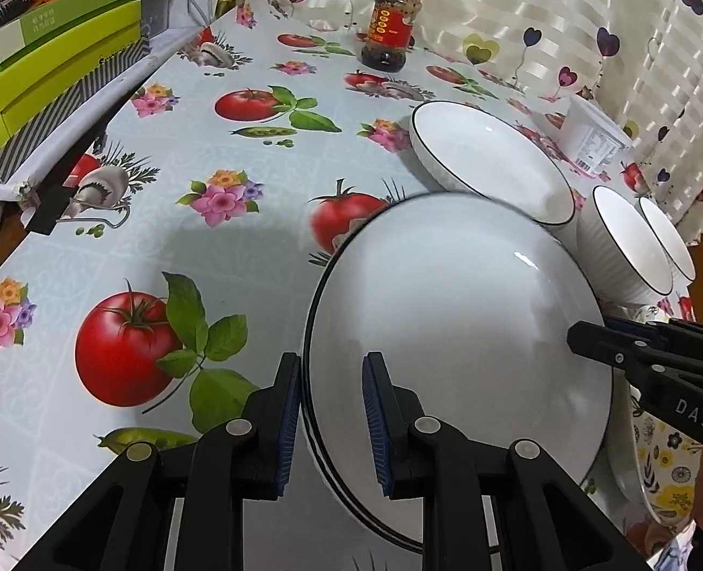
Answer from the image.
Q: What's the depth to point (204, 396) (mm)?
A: around 146 millimeters
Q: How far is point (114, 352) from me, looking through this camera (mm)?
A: around 144 millimeters
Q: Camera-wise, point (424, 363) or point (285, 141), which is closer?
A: point (424, 363)
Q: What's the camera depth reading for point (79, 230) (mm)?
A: around 174 millimeters
